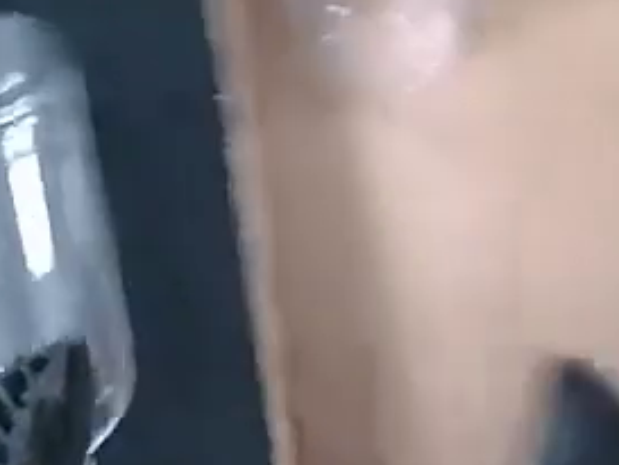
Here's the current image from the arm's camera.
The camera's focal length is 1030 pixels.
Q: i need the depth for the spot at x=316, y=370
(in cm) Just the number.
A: 22.8
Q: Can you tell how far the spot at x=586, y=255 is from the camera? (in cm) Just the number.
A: 23.6
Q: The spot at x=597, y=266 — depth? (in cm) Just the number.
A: 23.6
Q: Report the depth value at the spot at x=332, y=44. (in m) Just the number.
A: 0.249
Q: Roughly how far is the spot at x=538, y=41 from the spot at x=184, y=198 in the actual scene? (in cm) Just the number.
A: 9.2
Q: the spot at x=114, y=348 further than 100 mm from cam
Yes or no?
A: yes
